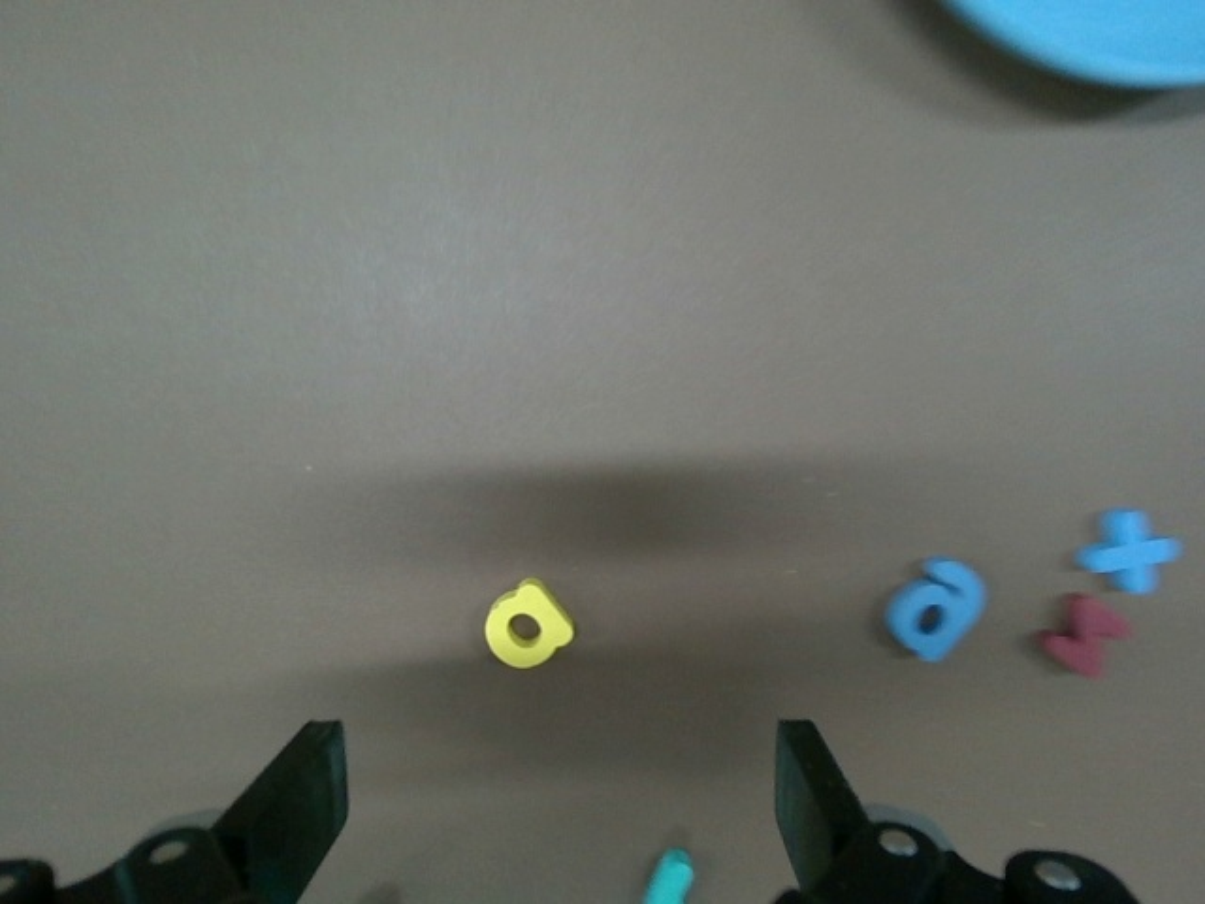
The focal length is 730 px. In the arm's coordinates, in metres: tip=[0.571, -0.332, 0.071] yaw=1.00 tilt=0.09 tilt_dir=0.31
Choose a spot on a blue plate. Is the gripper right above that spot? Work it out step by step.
Blue plate: pixel (1115, 42)
Spot straight below the gripper: (561, 618)
Offset right in the picture ≈ 0.172 m
Offset up in the picture ≈ 0.175 m
Picture right, in the arm's axes = (cos(yaw), sin(yaw)) = (cos(1.00), sin(1.00)) = (0.540, 0.841)
Picture up, in the arm's axes = (-sin(yaw), cos(yaw)) = (-0.841, 0.540)
Move = offset right × picture right + offset up × picture up = 0.172 × (0.540, 0.841) + 0.175 × (-0.841, 0.540) = (-0.054, 0.239) m
Target = tip + move = (0.571, -0.332) + (-0.054, 0.239) = (0.517, -0.093) m
Length of the move = √((-0.054)² + 0.239²) = 0.245 m
Lined up (within 0.02 m)? 0.245 ≥ 0.02, so no
